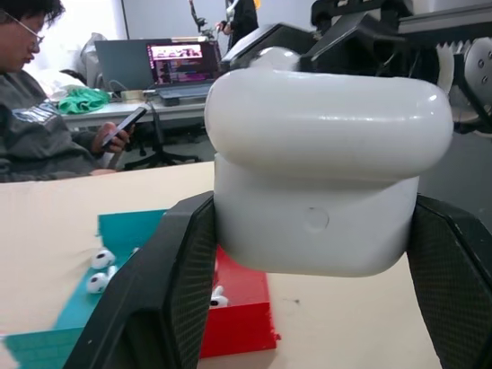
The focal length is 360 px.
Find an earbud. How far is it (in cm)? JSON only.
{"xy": [102, 259], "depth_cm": 31.8}
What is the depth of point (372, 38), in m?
0.126
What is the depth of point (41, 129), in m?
0.843
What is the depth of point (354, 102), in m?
0.071
